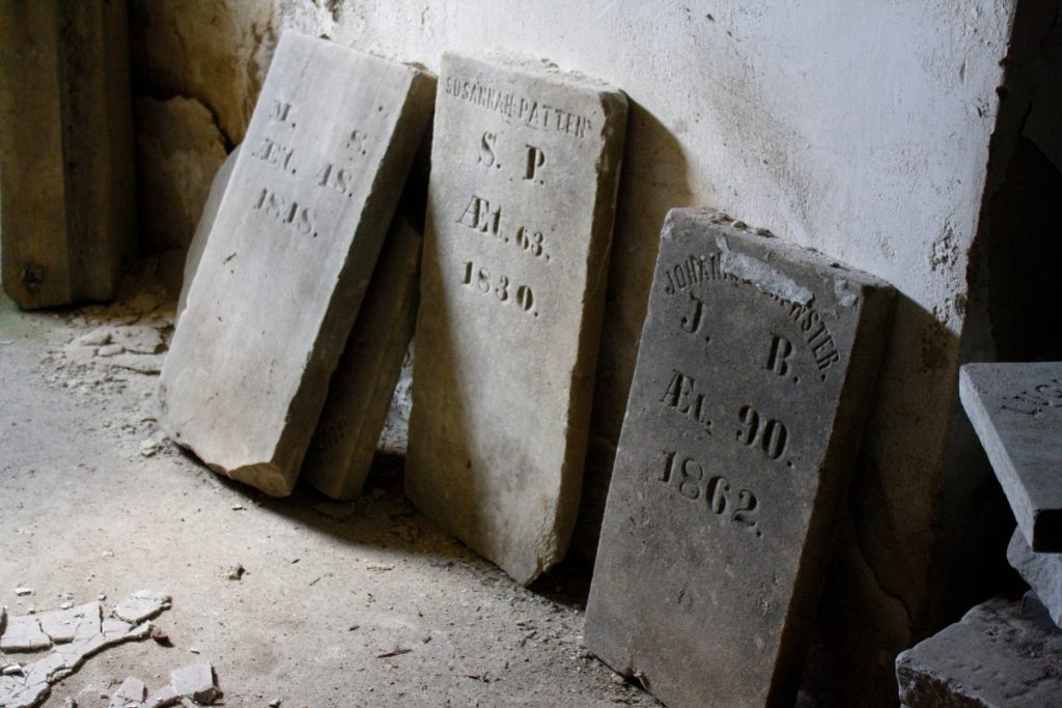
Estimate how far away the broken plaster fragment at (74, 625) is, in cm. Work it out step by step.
Edges: (40, 628), (102, 613)
Physical size ≈ 15.1 cm
Size in pixels = √((102 − 40)² + (628 − 613)²) = 64 px
Focal length ≈ 1210 px
Depth = focal length × physical size ÷ size in pixels = 1210 × 15.1 ÷ 64 = 285.5 cm
